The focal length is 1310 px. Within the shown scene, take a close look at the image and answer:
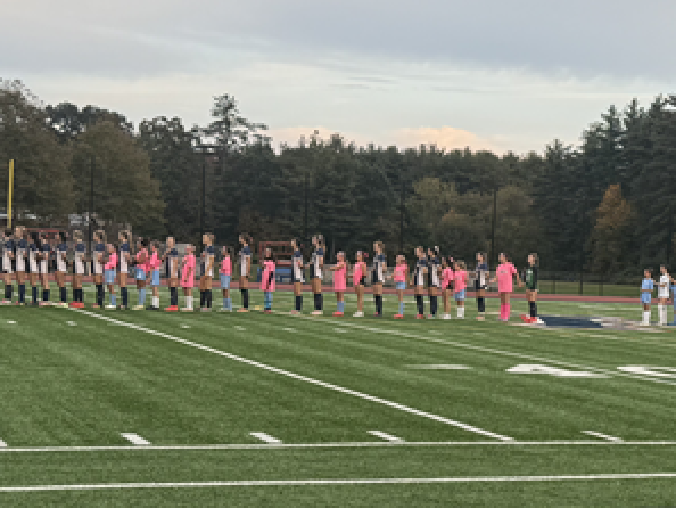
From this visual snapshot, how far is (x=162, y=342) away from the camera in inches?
891

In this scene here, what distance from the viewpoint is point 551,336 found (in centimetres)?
2892

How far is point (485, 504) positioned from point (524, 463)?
6.27 ft

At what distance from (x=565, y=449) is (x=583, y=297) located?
57.9 meters

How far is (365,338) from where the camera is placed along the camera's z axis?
2588 centimetres

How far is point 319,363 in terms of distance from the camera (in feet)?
63.9

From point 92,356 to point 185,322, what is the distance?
9972 millimetres

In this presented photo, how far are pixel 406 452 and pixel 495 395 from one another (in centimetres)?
484

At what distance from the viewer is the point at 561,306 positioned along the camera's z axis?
51562 mm

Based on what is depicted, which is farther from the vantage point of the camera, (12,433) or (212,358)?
(212,358)

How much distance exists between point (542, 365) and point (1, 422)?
10.1 metres

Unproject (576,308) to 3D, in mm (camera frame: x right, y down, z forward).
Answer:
(9128, 2082, 49766)

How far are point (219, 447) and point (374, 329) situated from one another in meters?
18.8

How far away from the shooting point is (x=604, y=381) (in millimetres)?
17384

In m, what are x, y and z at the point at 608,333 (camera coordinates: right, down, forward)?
(6.52, 1.92, 31.21)

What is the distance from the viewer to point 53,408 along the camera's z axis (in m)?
13.2

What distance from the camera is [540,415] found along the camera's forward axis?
1335cm

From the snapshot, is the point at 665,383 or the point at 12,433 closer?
the point at 12,433

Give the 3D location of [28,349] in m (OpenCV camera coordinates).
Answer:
(-4.47, 1.42, 20.16)

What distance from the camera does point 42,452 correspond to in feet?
34.1
